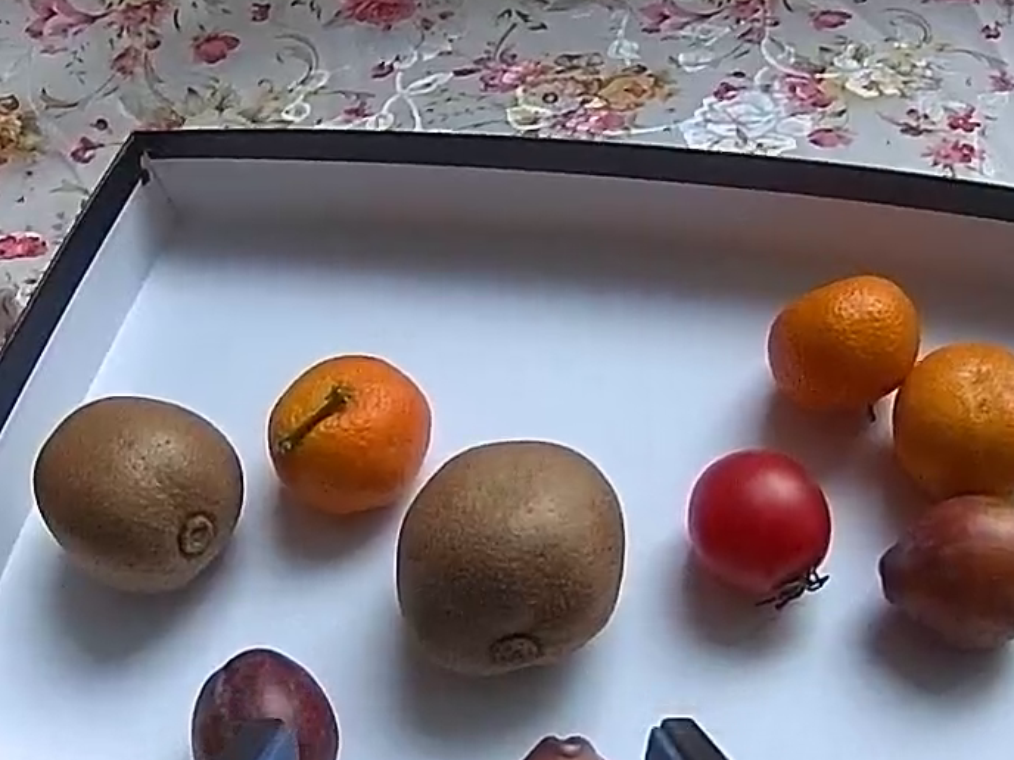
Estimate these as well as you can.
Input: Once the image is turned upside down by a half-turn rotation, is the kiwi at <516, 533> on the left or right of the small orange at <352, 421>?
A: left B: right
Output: A
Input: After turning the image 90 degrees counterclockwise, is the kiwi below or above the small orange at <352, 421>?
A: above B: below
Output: A
